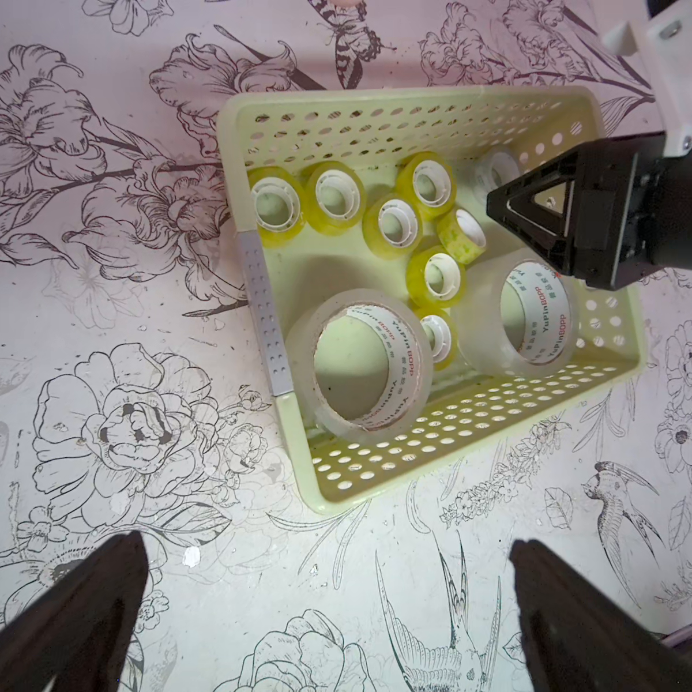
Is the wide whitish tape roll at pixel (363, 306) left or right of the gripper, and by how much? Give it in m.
Roughly 0.024m to the right for the wide whitish tape roll at pixel (363, 306).
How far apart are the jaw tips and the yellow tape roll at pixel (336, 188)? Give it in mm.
256mm.
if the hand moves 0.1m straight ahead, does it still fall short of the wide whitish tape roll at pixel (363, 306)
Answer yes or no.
Yes
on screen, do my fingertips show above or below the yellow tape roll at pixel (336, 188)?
The fingertips appear below the yellow tape roll at pixel (336, 188) in the camera image.
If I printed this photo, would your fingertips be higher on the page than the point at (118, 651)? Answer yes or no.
Yes.
